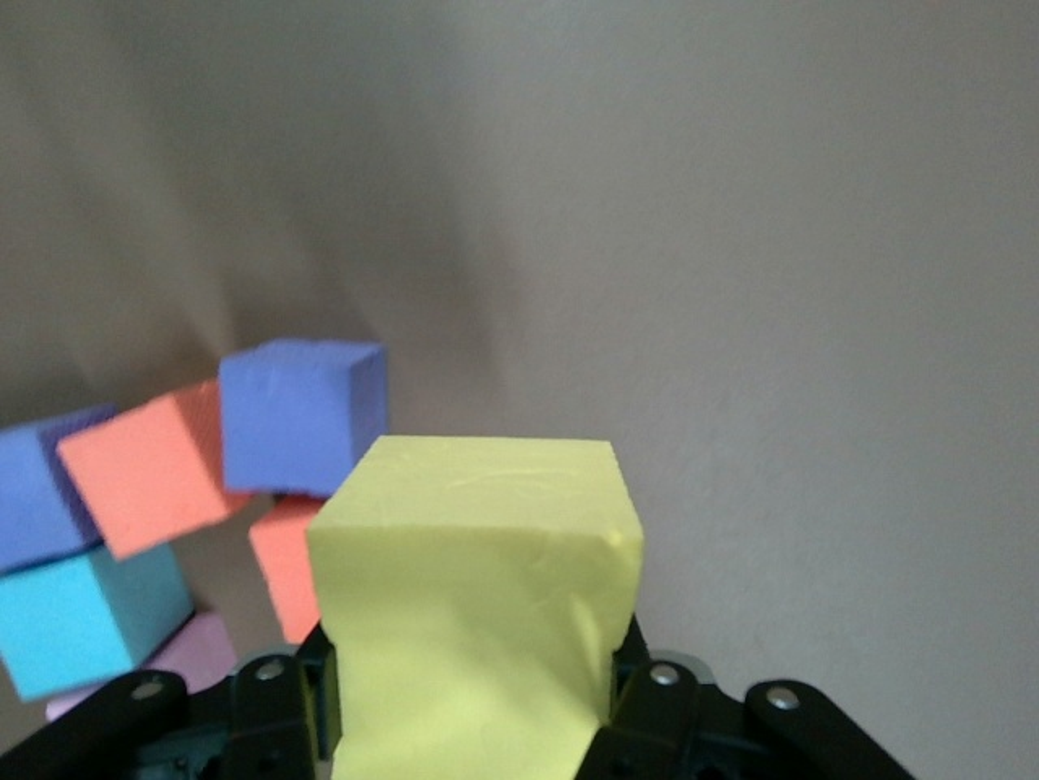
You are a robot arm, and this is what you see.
(1) Would 'it's to the left of the orange block at column 146, row 470' be a correct hint for locating the yellow block at column 478, row 561 in this photo?
Solution: no
(2) Suppose each object is pasted where the other one was. Is the yellow block at column 478, row 561 now to the right or left of the orange block at column 146, row 470?
Solution: left
(3) Which direction, left or right, would a camera pan that heads away from the purple block at column 200, row 654?
Solution: right
(4) Someone says the blue-purple block at column 301, row 402 is farther from the camera than the yellow block at column 478, row 561. Are they right?
Solution: yes
(5) If the gripper always grabs whichever remaining object is closest to the camera, would it grab the yellow block at column 478, row 561 earlier than the orange block at column 146, row 470?
Solution: yes
